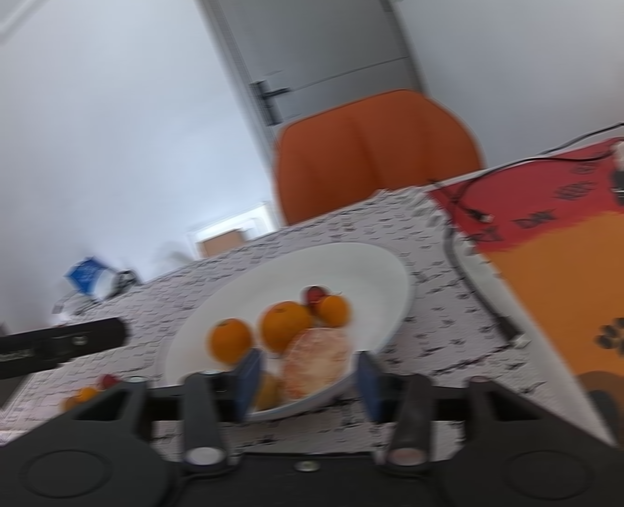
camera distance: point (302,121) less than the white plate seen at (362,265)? no
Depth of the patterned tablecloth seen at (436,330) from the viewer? 226 mm
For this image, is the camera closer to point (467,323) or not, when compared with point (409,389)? no
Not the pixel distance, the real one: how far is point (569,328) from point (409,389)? 174 mm
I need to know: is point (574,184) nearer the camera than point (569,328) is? no
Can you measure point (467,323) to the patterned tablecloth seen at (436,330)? 22 mm
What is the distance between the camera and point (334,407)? 199 mm
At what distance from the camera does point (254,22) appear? 1390 mm
